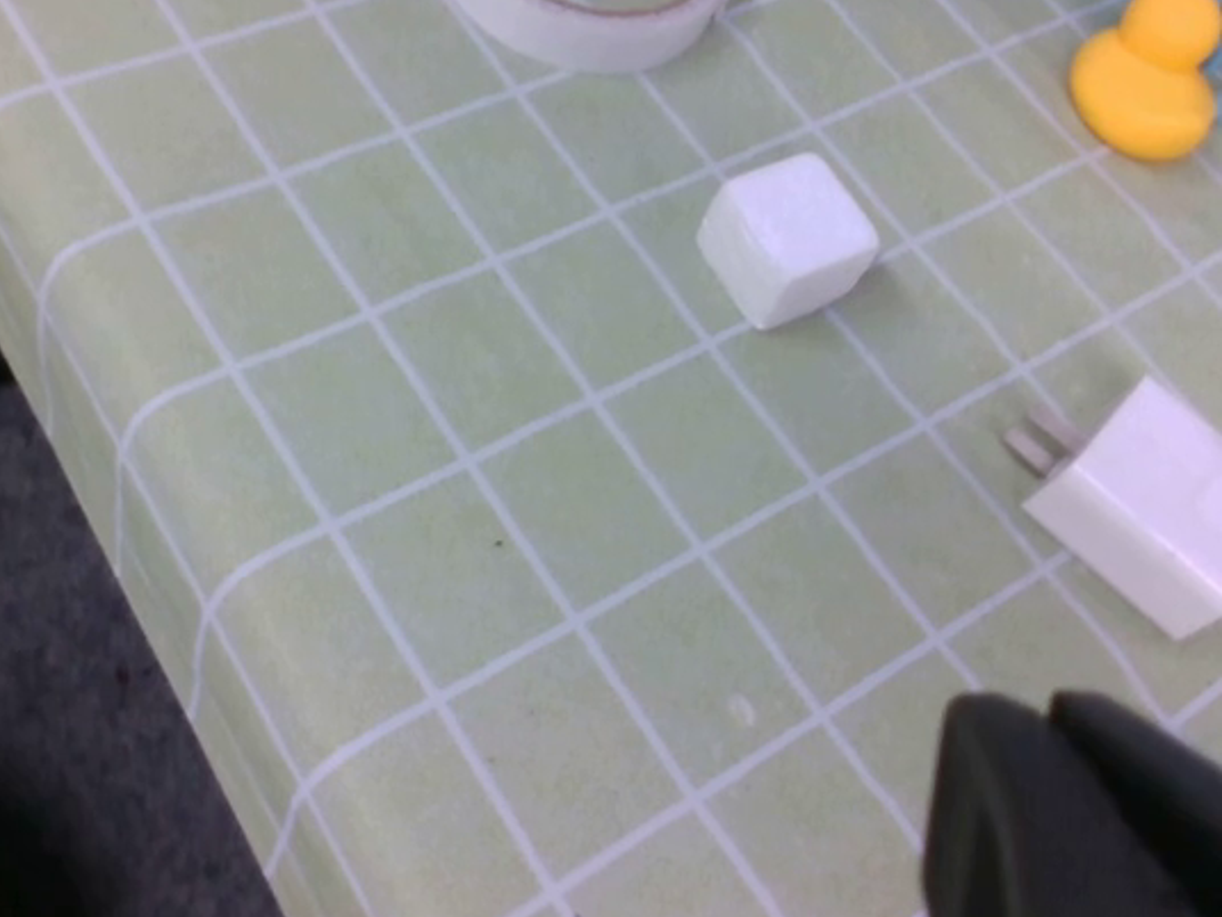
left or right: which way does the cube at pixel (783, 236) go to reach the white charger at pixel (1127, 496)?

Right

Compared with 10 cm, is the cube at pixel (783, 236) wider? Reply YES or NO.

NO

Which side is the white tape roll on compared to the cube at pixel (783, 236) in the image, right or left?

Left

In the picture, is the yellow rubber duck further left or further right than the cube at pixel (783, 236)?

Right

